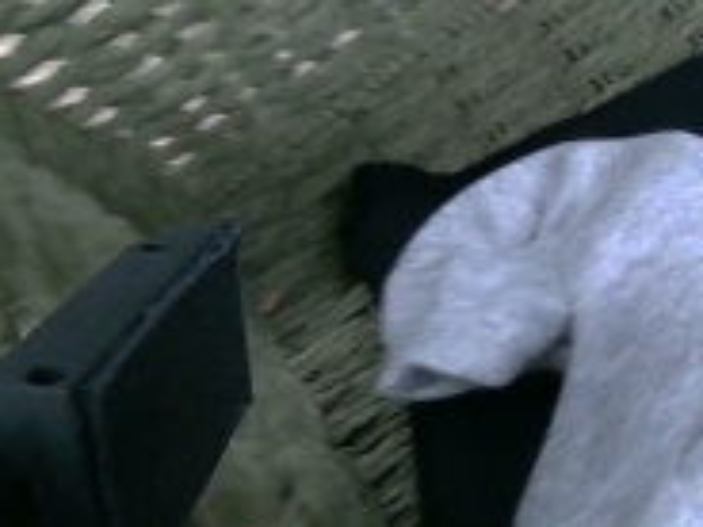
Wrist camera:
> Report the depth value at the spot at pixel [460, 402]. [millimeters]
171 mm
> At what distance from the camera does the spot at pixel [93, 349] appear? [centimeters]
7.5 cm
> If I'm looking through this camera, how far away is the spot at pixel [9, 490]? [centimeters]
7.2 cm
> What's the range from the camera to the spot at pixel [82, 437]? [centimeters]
7.0 cm
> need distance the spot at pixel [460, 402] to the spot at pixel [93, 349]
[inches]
4.2 in
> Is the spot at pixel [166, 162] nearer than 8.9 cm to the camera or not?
No
